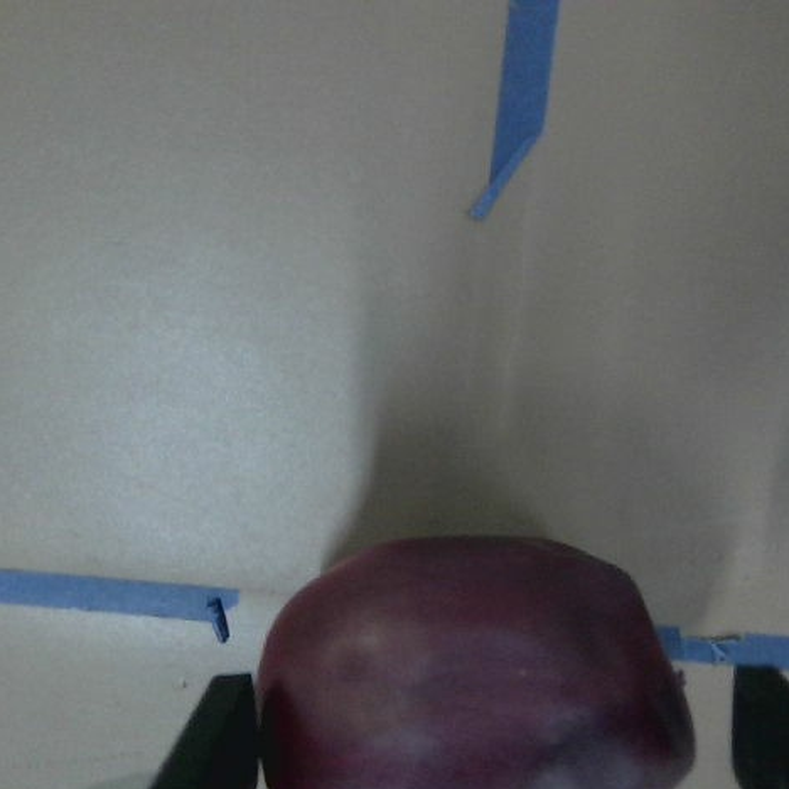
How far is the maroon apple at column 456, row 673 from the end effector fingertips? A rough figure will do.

2 centimeters

